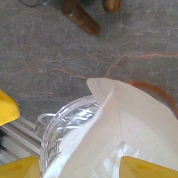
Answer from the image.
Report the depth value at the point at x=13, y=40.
0.355 m

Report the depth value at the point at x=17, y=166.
0.077 m

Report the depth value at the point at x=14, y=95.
0.367 m

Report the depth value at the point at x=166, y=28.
0.262 m

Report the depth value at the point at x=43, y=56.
0.335 m

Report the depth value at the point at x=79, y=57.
0.311 m

